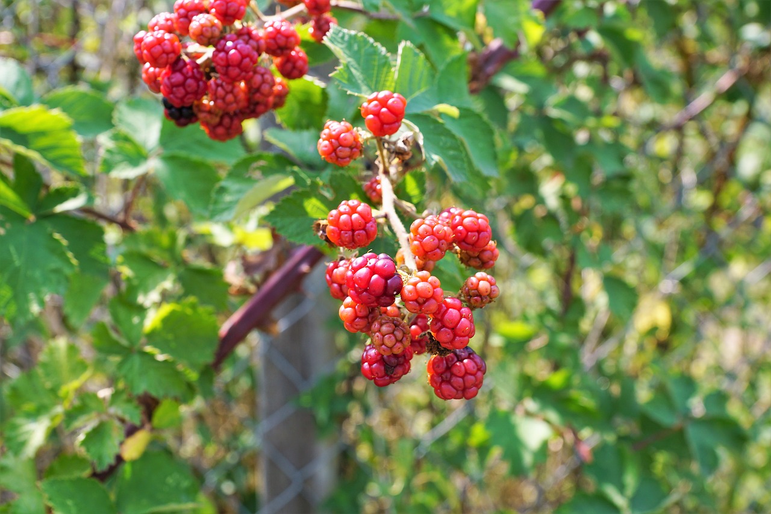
less depth (the green leaf at 153,376 vs the cluster of red berries hanging at 402,288) = cluster of red berries hanging
which nearer the serrated green leaf at 184,332 or the unripe blackberry at 456,374 = unripe blackberry
the berry stem at 390,206-the spot at 21,253 closer to camera = berry stem at 390,206
the spot at 361,59 depth estimate (cm) = 22.4
the spot at 140,325 depth (from camera) (cm) = 29.0
